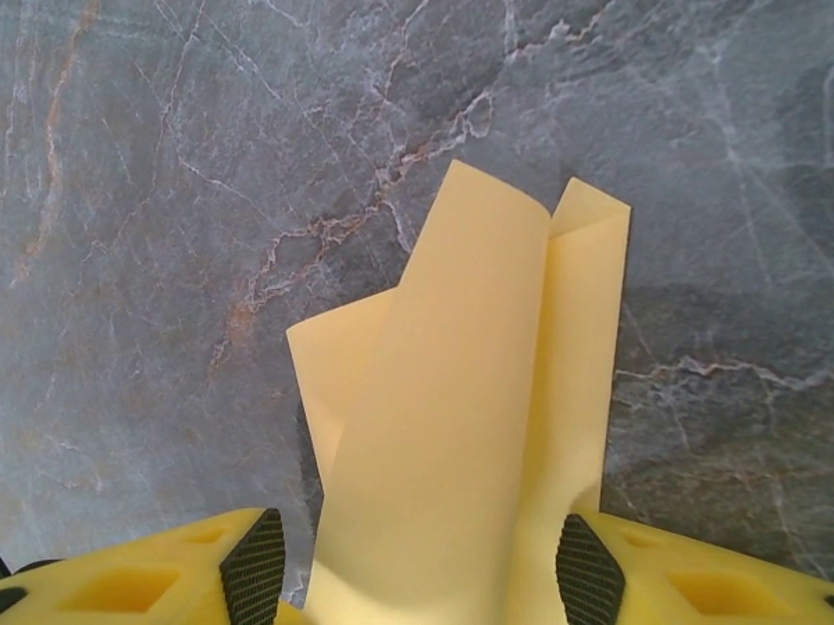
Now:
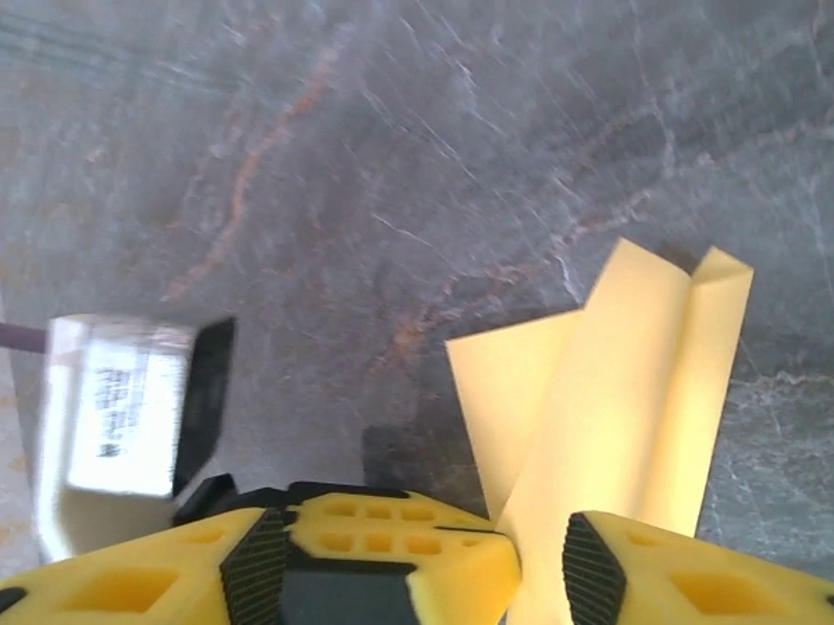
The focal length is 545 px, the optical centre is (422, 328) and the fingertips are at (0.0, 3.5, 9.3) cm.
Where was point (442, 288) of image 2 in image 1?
[266, 254]
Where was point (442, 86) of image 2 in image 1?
out of view
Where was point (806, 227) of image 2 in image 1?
[711, 124]
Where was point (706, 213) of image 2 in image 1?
[567, 115]
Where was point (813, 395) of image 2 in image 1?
[731, 390]
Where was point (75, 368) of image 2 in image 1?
out of view
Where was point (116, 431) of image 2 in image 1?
out of view
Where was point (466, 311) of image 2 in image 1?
[294, 283]
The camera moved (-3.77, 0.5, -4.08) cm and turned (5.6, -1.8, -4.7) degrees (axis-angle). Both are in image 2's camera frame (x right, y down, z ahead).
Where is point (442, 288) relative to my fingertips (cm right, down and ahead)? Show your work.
Match in image 1: (266, 254)
Lens distortion: small
Without the rotation = (266, 254) rotated by (-5.6, 1.8, 4.7) degrees = (290, 296)
Parallax in x = 290 - 442 = -152 px
Pixels from centre = 290 - 422 = -132 px
Depth = (focal length * move right - pixels from centre * move ahead) / parallax = (545 * (-3.77) - (-132) * (-4.08)) / (-152) = (-2054.65 - 538.56) / (-152) = -2593.21 / (-152) = 17.1 cm
Right of the camera = (x - centre x) * depth / focal length = (442 - 422) * 17.1 / 545 = 0.6 cm
Down from the camera = (y - centre y) * depth / focal length = (288 - 328) * 17.1 / 545 = -1.3 cm
Offset = (right, down, depth) - fingertips = (0.6, -1.3, 17.1) - (0.0, 3.5, 9.3) = (0.6, -4.8, 7.8) cm
Between the fingers? no
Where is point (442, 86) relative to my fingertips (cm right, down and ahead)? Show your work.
Match in image 1: out of view, so can't triangulate
Estimated depth: about 16.2 cm
Right of the camera = (x - centre x) * depth / focal length = (442 - 422) * 16.2 / 545 = 0.6 cm
Down from the camera = (y - centre y) * depth / focal length = (86 - 328) * 16.2 / 545 = -7.2 cm
Offset = (right, down, depth) - fingertips = (0.6, -7.2, 16.2) - (0.0, 3.5, 9.3) = (0.6, -10.7, 6.9) cm
Between the fingers? no
